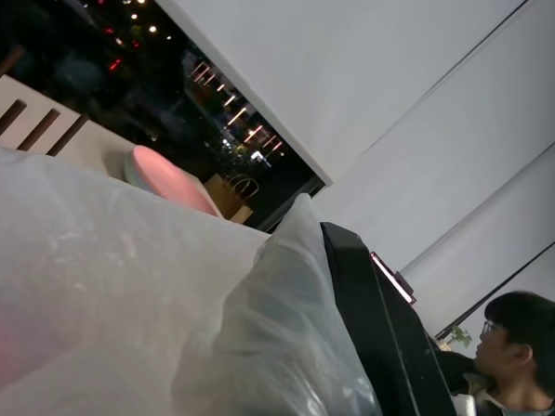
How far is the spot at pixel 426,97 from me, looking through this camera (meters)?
1.333 m.
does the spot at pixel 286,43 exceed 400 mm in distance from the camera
Yes.
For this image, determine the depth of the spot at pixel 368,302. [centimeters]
6.3 cm.
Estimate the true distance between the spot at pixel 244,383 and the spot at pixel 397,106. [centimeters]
137.3 cm.
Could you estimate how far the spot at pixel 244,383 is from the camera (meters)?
0.061 m.
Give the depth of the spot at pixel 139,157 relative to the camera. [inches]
23.5 in.
